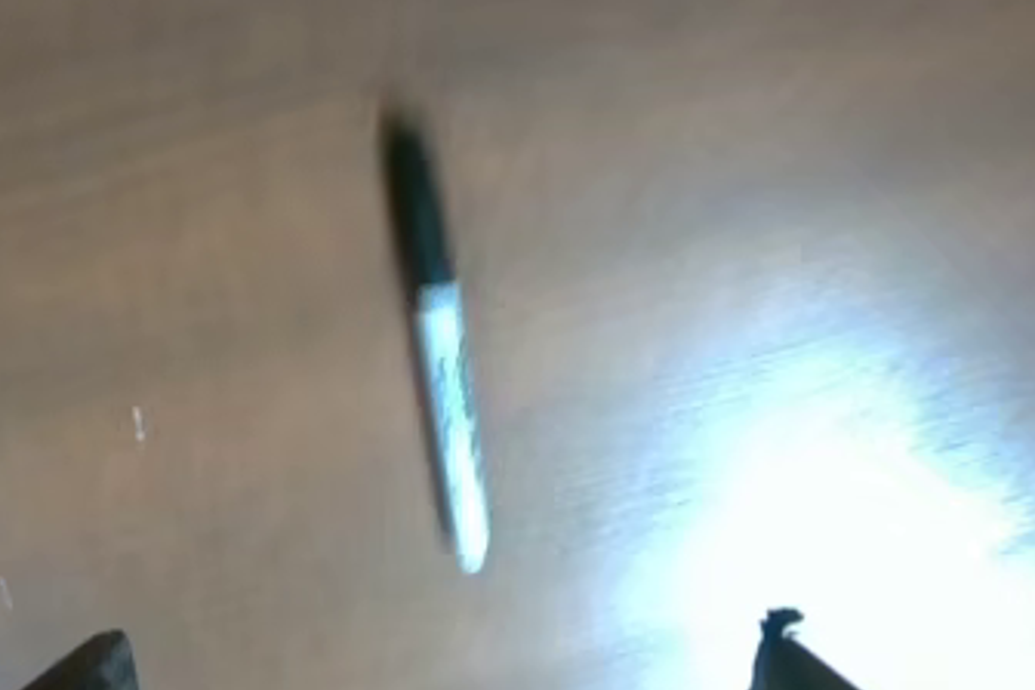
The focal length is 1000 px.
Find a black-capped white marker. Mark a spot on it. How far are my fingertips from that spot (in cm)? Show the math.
Where the fingertips would meet: pixel (444, 684), depth ≈ 9.5 cm
Black-capped white marker: pixel (405, 152), depth ≈ 28.9 cm
Forward = object depth - fingertip depth = 28.9 - 9.5 = 19.4 cm
Right of the fingertips ≈ -1.2 cm
Down from the fingertips ≈ -8.2 cm
Straight-line distance = sqrt(forward^2 + right^2 + down^2) = sqrt(19.4^2 + (-1.2)^2 + (-8.2)^2) = 21.1 cm
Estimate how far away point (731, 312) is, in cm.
31.1
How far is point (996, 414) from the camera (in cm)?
33.0
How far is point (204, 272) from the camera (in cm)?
28.9
